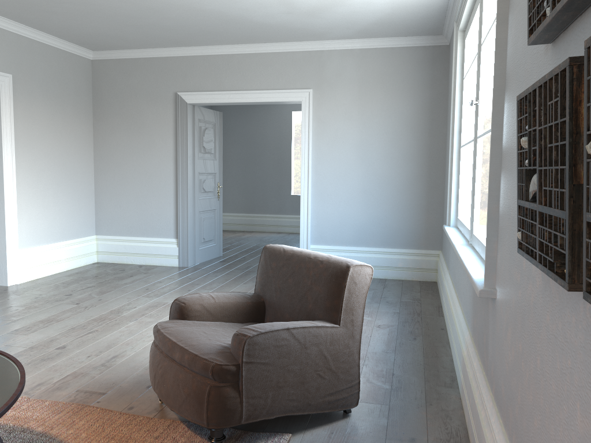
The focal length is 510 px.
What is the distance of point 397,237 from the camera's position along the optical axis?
234 inches

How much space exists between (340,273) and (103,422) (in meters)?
1.36

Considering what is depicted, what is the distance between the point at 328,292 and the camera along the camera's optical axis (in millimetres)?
2522

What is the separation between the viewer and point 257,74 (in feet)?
20.2

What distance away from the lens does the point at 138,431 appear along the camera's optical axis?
240cm

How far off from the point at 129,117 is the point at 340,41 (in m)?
2.85

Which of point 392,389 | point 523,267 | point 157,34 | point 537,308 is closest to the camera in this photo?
point 537,308

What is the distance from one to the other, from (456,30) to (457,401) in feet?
10.1

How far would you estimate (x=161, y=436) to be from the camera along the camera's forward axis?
2349 millimetres

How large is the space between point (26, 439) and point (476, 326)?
2205 millimetres

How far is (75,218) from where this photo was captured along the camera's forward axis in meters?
6.44

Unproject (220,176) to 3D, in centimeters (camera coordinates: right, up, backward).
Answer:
(-108, 59, -732)

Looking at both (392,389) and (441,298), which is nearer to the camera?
(392,389)

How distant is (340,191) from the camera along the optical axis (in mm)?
6058

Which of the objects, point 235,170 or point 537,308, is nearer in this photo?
point 537,308

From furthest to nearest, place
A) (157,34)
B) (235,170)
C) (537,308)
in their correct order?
(235,170), (157,34), (537,308)

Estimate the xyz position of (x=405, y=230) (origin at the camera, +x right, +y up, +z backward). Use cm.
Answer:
(127, -14, -593)

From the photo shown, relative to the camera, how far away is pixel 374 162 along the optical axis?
5939 mm

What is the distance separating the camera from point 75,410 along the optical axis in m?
2.60

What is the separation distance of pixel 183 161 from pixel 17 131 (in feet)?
6.09

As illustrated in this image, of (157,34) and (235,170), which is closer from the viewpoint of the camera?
(157,34)

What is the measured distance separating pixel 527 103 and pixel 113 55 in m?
6.32

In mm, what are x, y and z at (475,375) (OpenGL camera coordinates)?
(837, -730, -2376)
